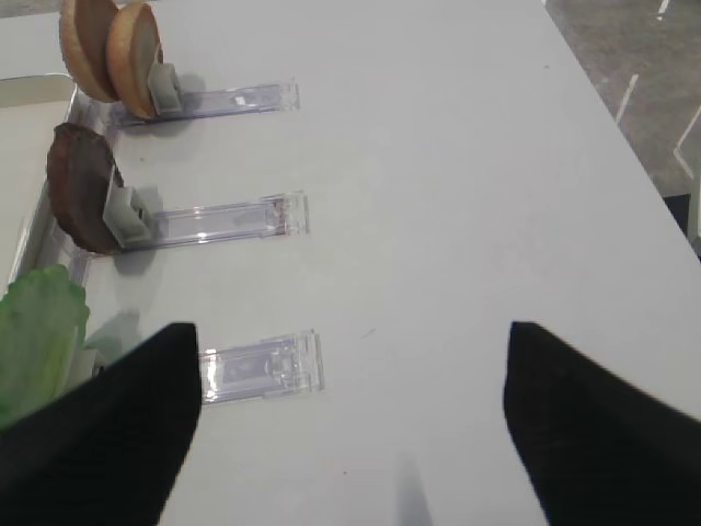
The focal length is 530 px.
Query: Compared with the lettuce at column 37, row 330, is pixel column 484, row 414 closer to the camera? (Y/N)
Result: N
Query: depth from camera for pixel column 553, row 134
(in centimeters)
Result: 44.7 centimeters
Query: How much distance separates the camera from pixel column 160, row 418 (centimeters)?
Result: 9.8 centimeters
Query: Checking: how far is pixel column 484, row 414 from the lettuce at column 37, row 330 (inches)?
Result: 9.1 inches
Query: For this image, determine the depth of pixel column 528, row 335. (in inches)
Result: 4.3 inches
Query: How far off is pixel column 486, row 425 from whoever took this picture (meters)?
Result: 0.296 meters
